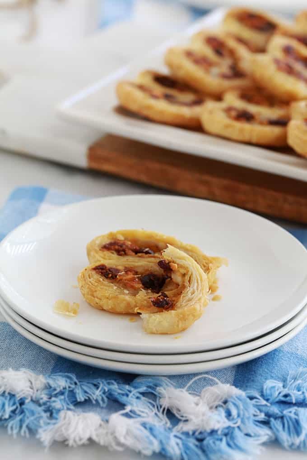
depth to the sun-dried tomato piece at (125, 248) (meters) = 0.510
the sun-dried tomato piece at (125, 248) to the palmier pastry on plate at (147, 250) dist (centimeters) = 1.2
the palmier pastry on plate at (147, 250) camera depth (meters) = 0.511
